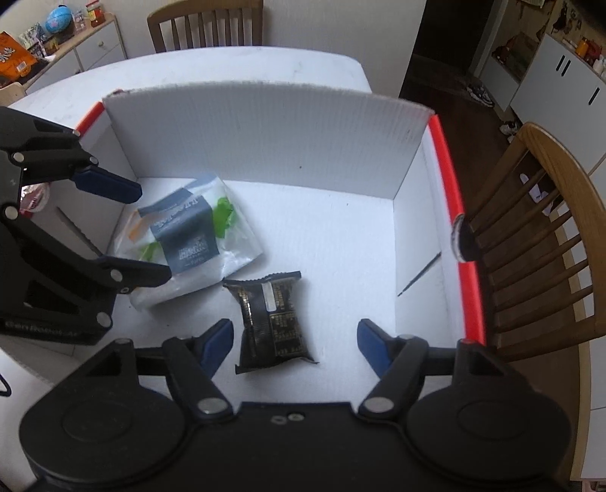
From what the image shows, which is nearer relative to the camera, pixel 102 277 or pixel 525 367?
pixel 102 277

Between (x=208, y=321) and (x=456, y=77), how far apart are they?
115.31 inches

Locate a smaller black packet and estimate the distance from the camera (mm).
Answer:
[271, 318], 177 mm

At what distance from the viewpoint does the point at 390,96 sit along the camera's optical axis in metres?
1.092

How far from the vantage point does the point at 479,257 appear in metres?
0.609

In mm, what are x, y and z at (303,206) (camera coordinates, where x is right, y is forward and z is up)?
(7, 253, 46)

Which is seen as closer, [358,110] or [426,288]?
[426,288]

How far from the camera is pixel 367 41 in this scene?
2.822ft

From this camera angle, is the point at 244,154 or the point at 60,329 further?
the point at 244,154

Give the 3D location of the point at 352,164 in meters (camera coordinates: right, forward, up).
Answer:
(0.048, 0.229, 0.080)

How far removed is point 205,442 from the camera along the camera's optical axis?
0.043 m

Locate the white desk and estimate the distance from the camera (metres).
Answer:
[235,61], 0.395 metres

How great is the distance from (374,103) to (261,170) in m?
0.120

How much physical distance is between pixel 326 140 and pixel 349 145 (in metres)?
0.019

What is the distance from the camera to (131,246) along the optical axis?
0.589 feet

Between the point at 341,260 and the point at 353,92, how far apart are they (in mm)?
133

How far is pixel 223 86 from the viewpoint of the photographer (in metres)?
0.175

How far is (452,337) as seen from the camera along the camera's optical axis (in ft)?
0.392

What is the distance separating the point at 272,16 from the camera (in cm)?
79.3
